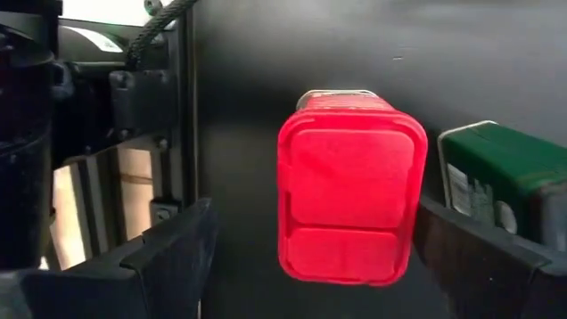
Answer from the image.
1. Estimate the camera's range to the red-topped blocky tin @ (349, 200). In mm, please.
90 mm
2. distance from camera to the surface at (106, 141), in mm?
127 mm
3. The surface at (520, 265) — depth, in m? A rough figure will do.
0.06 m
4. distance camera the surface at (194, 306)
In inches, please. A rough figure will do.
3 in
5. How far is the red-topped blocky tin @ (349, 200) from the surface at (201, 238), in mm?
47 mm
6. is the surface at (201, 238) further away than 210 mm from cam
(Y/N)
N
